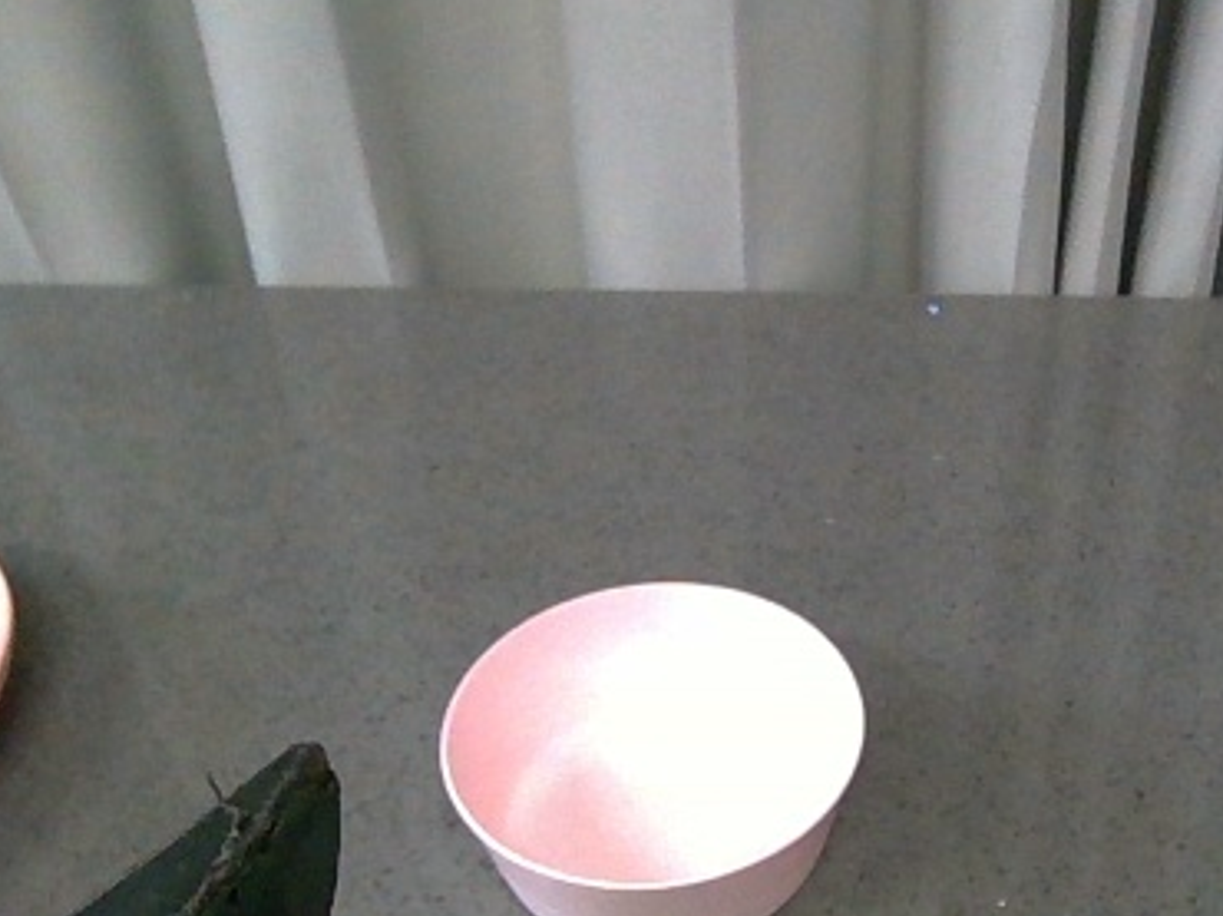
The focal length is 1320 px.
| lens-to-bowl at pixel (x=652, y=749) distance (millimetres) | 423 |
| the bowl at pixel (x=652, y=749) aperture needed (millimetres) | 118 |
